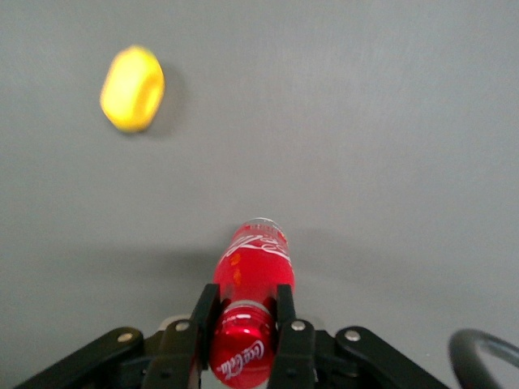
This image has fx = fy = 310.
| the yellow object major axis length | 8.2 centimetres |
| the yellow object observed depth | 29.9 centimetres |
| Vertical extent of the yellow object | 4.5 centimetres |
